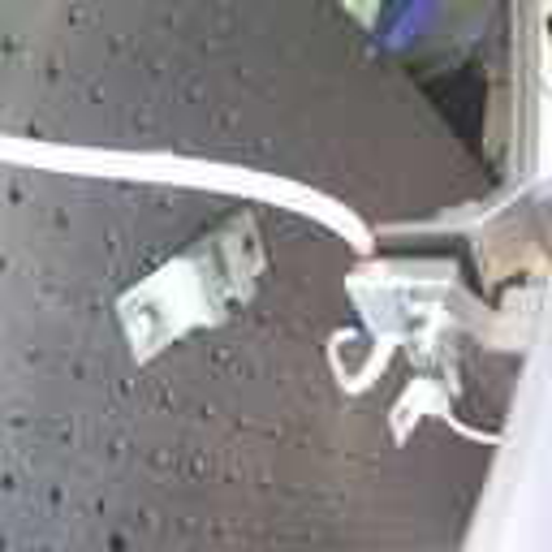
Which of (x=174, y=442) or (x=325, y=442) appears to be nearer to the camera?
(x=174, y=442)

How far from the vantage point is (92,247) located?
0.711ft

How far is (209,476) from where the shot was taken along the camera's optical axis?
256mm

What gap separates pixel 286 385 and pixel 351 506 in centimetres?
10.0

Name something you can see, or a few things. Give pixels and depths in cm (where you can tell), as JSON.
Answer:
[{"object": "grey clip", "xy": [196, 295], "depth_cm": 23.2}, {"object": "cable", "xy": [174, 170]}]

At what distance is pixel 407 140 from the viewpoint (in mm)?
366

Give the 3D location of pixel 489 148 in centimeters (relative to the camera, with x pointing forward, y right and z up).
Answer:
(151.8, 78.2, 35.5)

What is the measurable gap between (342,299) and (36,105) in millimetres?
216

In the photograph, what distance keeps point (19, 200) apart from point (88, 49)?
68mm

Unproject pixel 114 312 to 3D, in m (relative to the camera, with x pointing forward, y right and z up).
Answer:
(0.224, -0.081, -0.013)

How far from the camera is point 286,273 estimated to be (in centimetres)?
29.0

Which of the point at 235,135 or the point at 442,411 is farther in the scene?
the point at 442,411

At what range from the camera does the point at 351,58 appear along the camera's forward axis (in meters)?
0.326

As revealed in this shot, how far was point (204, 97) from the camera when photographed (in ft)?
0.833

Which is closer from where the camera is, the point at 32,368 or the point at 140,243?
the point at 32,368

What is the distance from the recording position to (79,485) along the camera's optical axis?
210mm

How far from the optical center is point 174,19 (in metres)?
0.242

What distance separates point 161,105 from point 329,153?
124 millimetres
